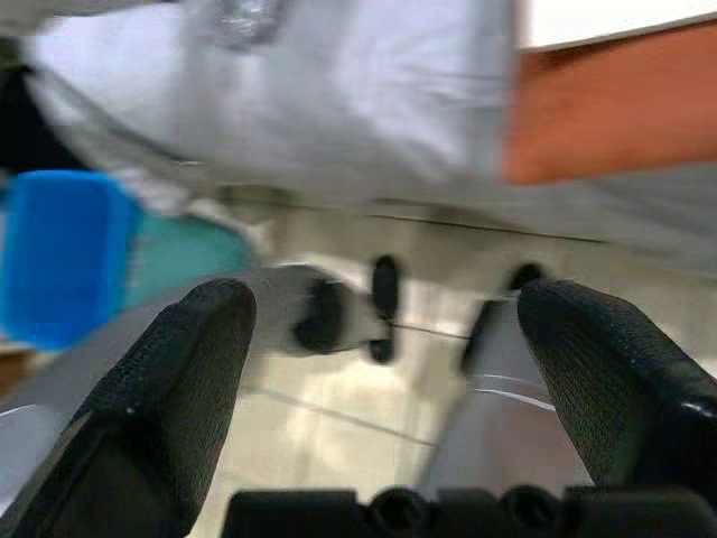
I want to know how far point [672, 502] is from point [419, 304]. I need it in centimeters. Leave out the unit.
70
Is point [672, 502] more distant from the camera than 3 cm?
yes
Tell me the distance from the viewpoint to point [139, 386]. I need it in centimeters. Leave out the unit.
6
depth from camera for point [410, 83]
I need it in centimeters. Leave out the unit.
31
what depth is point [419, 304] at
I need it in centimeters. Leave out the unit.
74
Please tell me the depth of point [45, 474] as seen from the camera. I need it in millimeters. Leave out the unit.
53
